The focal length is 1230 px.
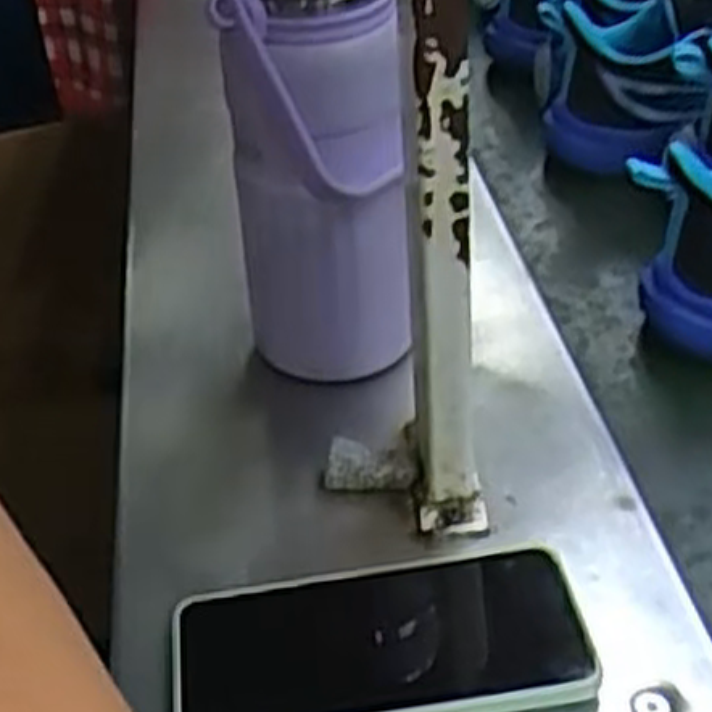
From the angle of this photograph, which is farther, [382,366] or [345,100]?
[382,366]

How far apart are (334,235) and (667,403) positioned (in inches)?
8.47

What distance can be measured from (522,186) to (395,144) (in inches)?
12.34

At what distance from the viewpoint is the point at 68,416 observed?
3.768ft

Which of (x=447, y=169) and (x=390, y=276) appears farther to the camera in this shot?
(x=390, y=276)

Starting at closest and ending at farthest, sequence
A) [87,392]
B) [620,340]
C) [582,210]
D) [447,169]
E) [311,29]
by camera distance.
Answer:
[447,169], [311,29], [620,340], [582,210], [87,392]

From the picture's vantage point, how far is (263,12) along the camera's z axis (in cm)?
52.8

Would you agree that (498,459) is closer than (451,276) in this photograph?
No

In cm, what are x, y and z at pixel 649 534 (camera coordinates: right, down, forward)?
(12.7, 7.7, 54.6)

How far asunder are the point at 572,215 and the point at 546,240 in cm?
3.9

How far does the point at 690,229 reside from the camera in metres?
0.653

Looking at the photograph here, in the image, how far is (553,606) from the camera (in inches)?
19.59

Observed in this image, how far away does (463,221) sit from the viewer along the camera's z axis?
481mm

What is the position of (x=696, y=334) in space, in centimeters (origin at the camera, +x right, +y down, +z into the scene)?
(18.0, -1.2, 66.2)

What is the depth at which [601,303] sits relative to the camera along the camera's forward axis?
2.398ft

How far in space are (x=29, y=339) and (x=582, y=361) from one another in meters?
0.659

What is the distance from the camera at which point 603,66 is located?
0.824 m

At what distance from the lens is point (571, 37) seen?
0.853 m

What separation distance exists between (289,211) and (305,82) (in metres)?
0.063

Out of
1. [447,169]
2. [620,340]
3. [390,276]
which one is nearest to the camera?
[447,169]

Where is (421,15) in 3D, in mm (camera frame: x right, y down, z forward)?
(23, -120, 429)

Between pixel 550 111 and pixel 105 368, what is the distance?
471 millimetres

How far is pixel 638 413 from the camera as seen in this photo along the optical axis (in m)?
0.656
